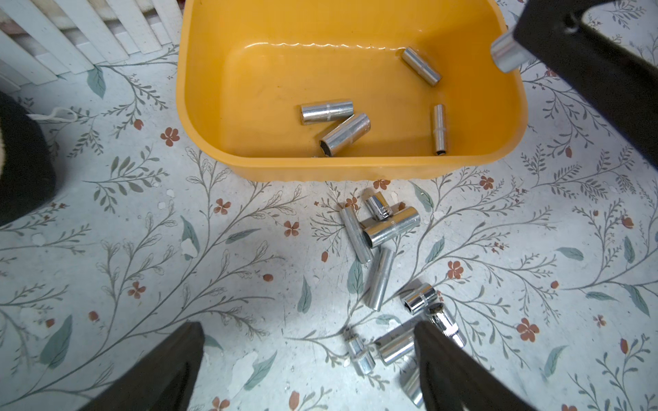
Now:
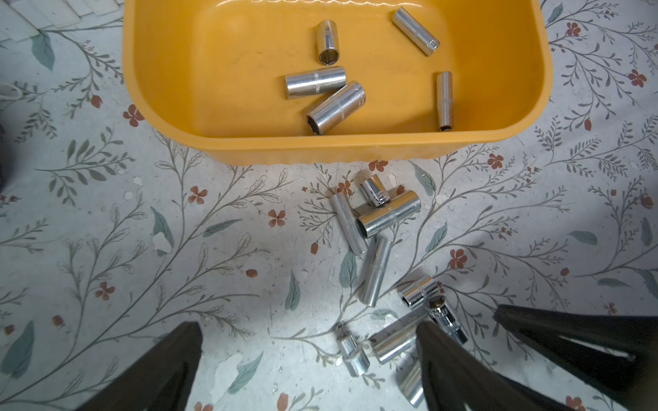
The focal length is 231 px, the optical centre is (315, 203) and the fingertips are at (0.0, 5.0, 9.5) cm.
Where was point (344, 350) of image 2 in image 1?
[352, 350]
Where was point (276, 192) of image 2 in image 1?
[291, 205]
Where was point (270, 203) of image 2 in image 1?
[285, 215]
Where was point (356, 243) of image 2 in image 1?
[363, 253]
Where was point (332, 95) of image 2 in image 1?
[342, 123]
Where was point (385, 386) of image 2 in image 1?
[390, 388]
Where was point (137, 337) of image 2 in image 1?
[163, 333]
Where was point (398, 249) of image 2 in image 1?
[400, 259]
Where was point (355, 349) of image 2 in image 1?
[361, 350]
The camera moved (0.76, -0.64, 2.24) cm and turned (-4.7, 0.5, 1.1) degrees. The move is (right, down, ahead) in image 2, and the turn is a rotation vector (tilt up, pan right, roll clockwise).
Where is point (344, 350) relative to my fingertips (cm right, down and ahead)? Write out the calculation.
In image 1: (352, 350)
Lens distortion: small
Corrected for the turn = (352, 350) rotated by (4.7, -0.5, -1.1) degrees = (351, 324)
Disparity in y = 324 − 350 = -26 px
Pixels from centre = 324 − 203 = 121 px
Depth = (focal length × move down − pixels from centre × move ahead) ÷ disparity = (231 × (-0.64) − 121 × 2.24) ÷ (-26) = (-147.84 − 271.04) ÷ (-26) = -418.88 ÷ (-26) = 16.1 cm
Right of the camera ≈ 2.1 cm
Down from the camera ≈ 9.6 cm
Offset = (right, down, depth) − fingertips = (2.1, 9.6, 16.1) − (0.0, 5.0, 9.5) = (2.1, 4.6, 6.6) cm
If I closed now, would that point be between the fingertips? no
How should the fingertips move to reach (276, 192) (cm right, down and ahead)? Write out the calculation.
In image 1: (291, 205)
Lens distortion: small
Corrected for the turn = (291, 205) rotated by (4.7, -0.5, -1.1) degrees = (289, 186)
Disparity in x = 289 − 276 = 13 px
Pixels from centre = 289 − 315 = -26 px
Depth = (focal length × move right − pixels from centre × move ahead) ÷ disparity = (231 × 0.76 − (-26) × 2.24) ÷ 13 = (175.56 − (-58.24)) ÷ 13 = 233.8 ÷ 13 = 18.0 cm
Right of the camera = (x − centre x) × depth ÷ focal length = (276 − 315) × 18.0 ÷ 231 = -3.0 cm
Down from the camera = (y − centre y) × depth ÷ focal length = (192 − 203) × 18.0 ÷ 231 = -0.9 cm
Offset = (right, down, depth) − fingertips = (-3.0, -0.9, 18.0) − (0.0, 5.0, 9.5) = (-3.0, -5.9, 8.5) cm
If I closed now, would that point be between the fingertips? no
